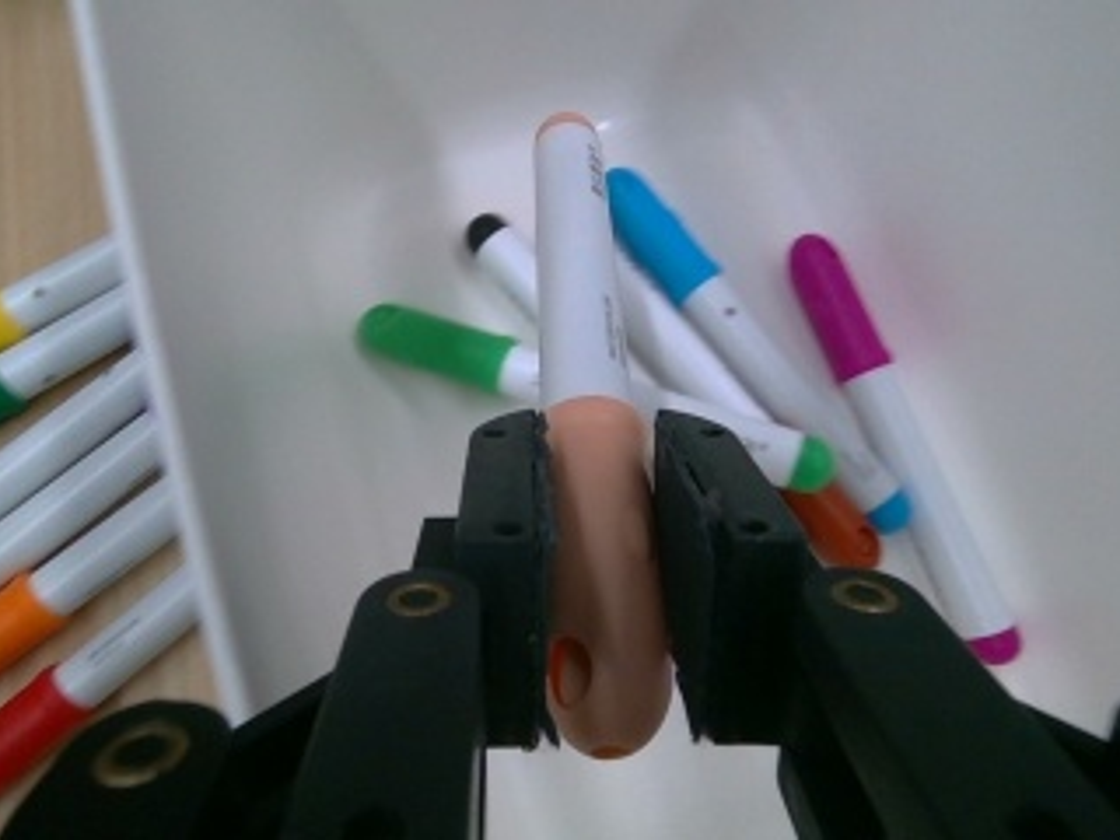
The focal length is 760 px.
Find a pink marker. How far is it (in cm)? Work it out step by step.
Position in the image: (859, 355)
Opposite edges: (802, 238), (1002, 662)
Size in pixels = √((1002 - 802)² + (662 - 238)²) = 469 px
Physical size ≈ 13.3 cm
Distance = focal length × physical size / size in pixels = 760 × 13.3 / 469 = 21.6 cm
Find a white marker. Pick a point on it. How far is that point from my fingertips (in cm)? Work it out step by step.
Where the fingertips would meet: at (594, 464), depth ≈ 11.2 cm
White marker: at (57, 512), depth ≈ 20.0 cm
Forward = object depth - fingertip depth = 20.0 - 11.2 = 8.8 cm
Right of the fingertips ≈ -13.5 cm
Down from the fingertips ≈ 1.8 cm
Total distance = √(forward² + right² + down²) = √(8.8² + (-13.5)² + 1.8²) = 16.2 cm
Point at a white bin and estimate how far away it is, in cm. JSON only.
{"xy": [1023, 148], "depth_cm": 17.4}
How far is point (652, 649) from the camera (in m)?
0.085
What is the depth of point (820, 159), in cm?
23.7
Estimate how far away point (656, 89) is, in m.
0.242
